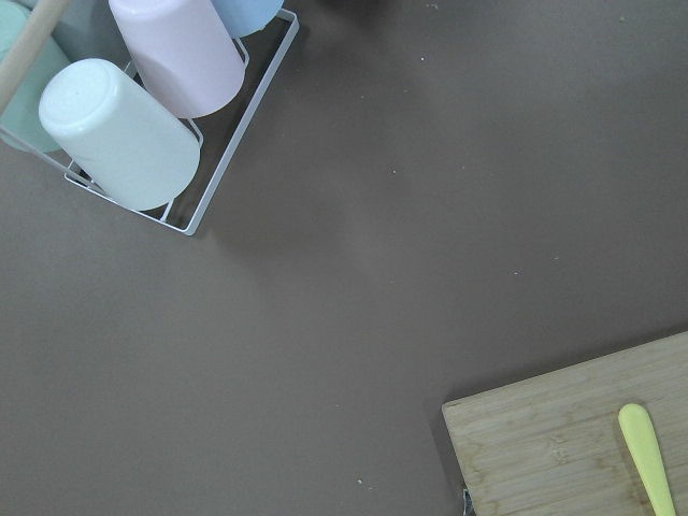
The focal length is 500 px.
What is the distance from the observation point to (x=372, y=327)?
1.368ft

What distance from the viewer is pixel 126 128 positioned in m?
0.306

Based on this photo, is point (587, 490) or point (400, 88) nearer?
point (587, 490)

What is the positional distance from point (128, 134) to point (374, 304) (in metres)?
0.225

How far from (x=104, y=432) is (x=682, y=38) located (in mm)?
608

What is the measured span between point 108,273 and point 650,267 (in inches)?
18.22

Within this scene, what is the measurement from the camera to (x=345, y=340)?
0.417 meters

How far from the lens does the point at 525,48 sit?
1.486ft

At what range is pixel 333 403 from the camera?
1.337 feet

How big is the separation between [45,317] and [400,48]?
15.93 inches

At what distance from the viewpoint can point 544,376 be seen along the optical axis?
1.252ft

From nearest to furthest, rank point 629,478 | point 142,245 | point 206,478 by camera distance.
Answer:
1. point 629,478
2. point 206,478
3. point 142,245

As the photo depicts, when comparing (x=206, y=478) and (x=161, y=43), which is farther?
(x=206, y=478)

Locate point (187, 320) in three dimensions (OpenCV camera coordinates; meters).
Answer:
(-0.136, 0.052, 0.433)

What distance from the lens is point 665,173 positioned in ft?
1.373

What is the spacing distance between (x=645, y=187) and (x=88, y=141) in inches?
16.62

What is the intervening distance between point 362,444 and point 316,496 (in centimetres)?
5.4

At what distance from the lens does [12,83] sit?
0.922ft

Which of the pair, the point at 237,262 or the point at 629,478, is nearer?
the point at 629,478

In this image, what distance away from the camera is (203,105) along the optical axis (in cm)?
35.6

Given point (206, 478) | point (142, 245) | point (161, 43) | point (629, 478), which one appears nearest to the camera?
point (161, 43)

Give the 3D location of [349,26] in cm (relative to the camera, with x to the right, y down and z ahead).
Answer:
(0.5, -22.3, 47.4)

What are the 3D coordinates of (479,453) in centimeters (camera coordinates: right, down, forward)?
(10.2, 14.4, 37.5)
